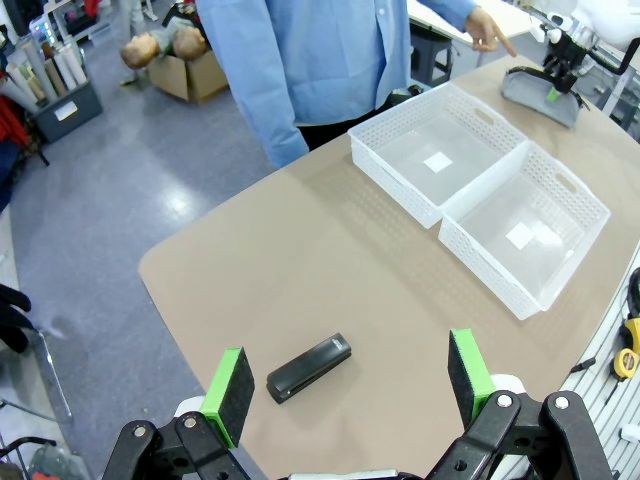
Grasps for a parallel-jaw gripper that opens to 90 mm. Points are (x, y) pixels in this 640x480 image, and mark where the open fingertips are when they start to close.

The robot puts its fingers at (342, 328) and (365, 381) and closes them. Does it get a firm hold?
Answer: No

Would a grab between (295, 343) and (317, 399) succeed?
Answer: Yes

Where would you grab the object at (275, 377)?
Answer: [[296, 353], [319, 385]]

